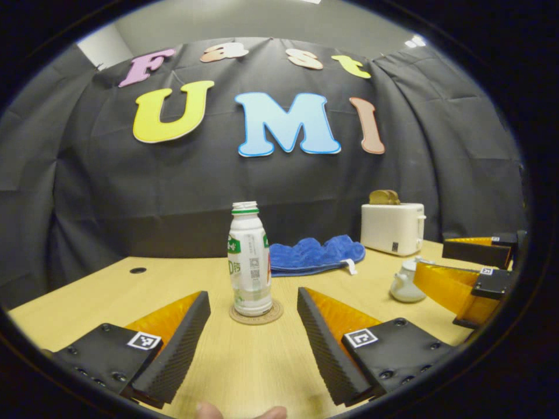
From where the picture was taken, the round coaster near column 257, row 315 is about 26.4 centimetres away.
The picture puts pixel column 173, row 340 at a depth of 6.2 centimetres.
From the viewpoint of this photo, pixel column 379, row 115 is 70.8 centimetres away.
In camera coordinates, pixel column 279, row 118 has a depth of 62.6 centimetres.
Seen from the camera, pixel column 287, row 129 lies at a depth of 63.1 centimetres.
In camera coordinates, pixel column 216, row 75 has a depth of 57.8 centimetres.
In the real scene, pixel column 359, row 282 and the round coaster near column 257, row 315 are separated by 23.8 centimetres, point to point.
